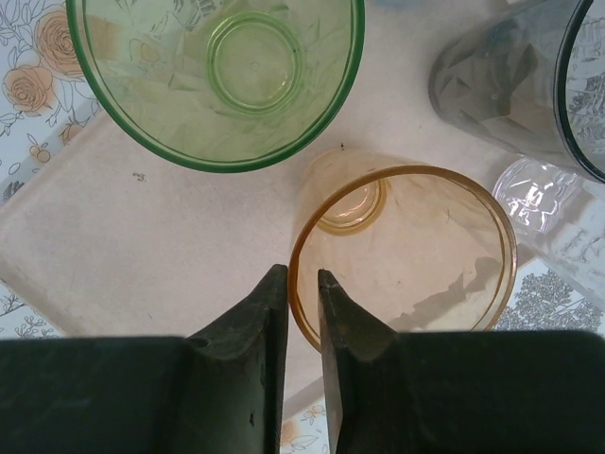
- Can you tell if the smoky grey tumbler seen at (x=492, y=85) is to the right of your hand? True or false?
- true
- In this photo, which way must the pale pink tray seen at (x=162, y=246) travel vertically to reach the smoky grey tumbler seen at (x=492, y=85): up or down?
- up
- To get the pale pink tray seen at (x=162, y=246) over to the smoky grey tumbler seen at (x=492, y=85), would it have to go right or left in the image?
- right
- Judging by the photo, is the green tumbler seen at (x=218, y=77) left of the gripper fingertips or right of them?
- left
- Destination is the smoky grey tumbler seen at (x=492, y=85). Moving the green tumbler seen at (x=218, y=77) there: closer to the camera or farther from the camera?
- closer
- The pale pink tray seen at (x=162, y=246) doesn't move, so does the smoky grey tumbler seen at (x=492, y=85) have to travel farther from the camera or closer to the camera to get to it?
- farther
